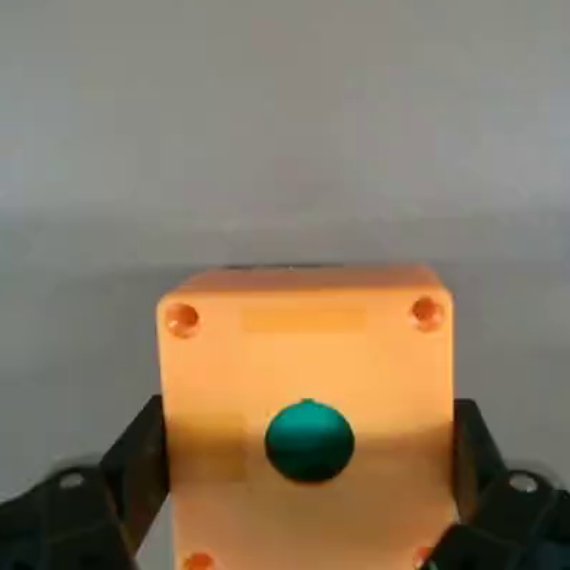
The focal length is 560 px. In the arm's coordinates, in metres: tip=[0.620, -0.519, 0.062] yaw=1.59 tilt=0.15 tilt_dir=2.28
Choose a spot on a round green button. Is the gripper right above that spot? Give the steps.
Round green button: pixel (310, 440)
Spot straight below the gripper: (316, 414)
Error right in the image ≈ -0.002 m
Error up in the image ≈ -0.001 m
Image right, in the arm's axes = (cos(yaw), sin(yaw)) = (cos(1.59), sin(1.59)) = (-0.019, 1.000)
Image up, in the arm's axes = (-sin(yaw), cos(yaw)) = (-1.000, -0.019)
Move = error right · image right + error up · image up = -0.002 · (-0.019, 1.000) + (-0.001) · (-1.000, -0.019) = (0.001, -0.002) m
Goal = tip + move = (0.620, -0.519) + (0.001, -0.002) = (0.621, -0.521) m
Length of the move = √(0.001² + (-0.002)²) = 0.002 m
Lined up (within 0.02 m)? 0.002 < 0.02, so yes
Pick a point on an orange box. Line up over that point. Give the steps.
Orange box: pixel (345, 347)
Spot straight below the gripper: (316, 414)
Error right in the image ≈ 0.006 m
Error up in the image ≈ 0.024 m
Image right, in the arm's axes = (cos(yaw), sin(yaw)) = (cos(1.59), sin(1.59)) = (-0.019, 1.000)
Image up, in the arm's axes = (-sin(yaw), cos(yaw)) = (-1.000, -0.019)
Move = error right · image right + error up · image up = 0.006 · (-0.019, 1.000) + 0.024 · (-1.000, -0.019) = (-0.024, 0.006) m
Goal = tip + move = (0.620, -0.519) + (-0.024, 0.006) = (0.596, -0.513) m
Length of the move = √((-0.024)² + 0.006²) = 0.025 m
Lined up before moving (within 0.02 m)? 0.025 ≥ 0.02, so no
